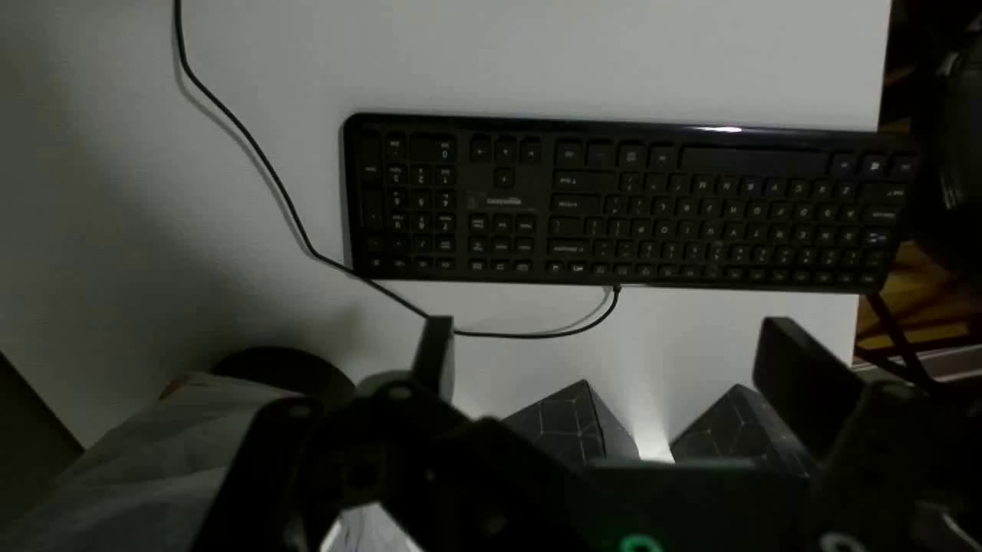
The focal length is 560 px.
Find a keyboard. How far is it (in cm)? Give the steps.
Location: (495, 200)
Opposite edges: (347, 195), (902, 213)
Size in pixels = sqrt((902 - 347)^2 + (213 - 195)^2) = 555 px
True size ≈ 44.3 cm
Distance from the camera = focal length * true size / size in pixels = 560 * 44.3 / 555 = 44.7 cm
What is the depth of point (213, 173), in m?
0.449
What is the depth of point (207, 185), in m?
0.454
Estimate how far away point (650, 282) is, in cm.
48.1
